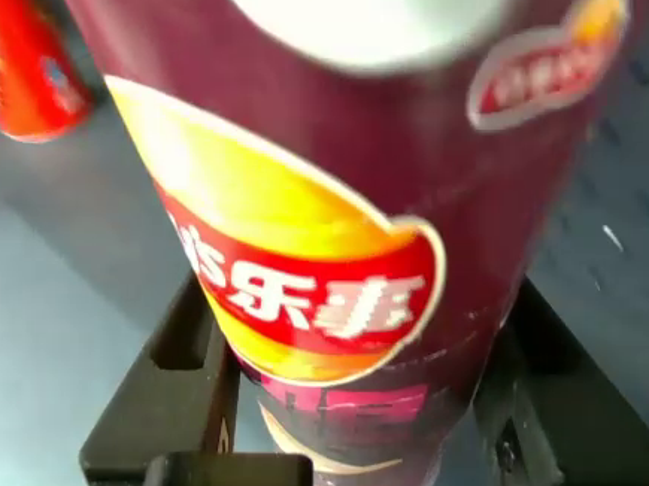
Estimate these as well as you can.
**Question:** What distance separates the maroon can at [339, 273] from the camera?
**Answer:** Approximately 0.056 meters.

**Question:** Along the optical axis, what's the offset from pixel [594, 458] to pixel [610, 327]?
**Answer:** Approximately 0.163 meters.

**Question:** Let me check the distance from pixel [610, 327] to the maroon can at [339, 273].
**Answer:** Approximately 0.225 meters.

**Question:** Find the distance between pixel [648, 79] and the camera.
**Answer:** Approximately 0.178 meters.

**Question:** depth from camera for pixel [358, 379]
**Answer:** Approximately 0.074 meters.

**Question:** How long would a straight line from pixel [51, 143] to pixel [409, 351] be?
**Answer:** Approximately 0.348 meters.

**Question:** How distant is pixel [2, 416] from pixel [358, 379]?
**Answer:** Approximately 0.208 meters.

